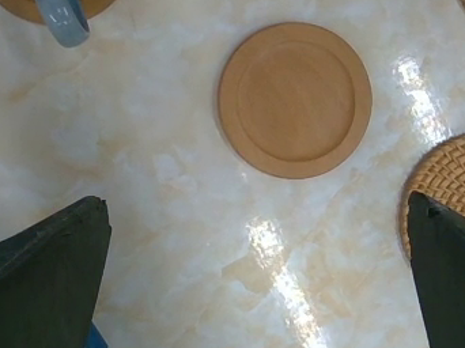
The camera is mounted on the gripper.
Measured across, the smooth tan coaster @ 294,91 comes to 3.5 in.
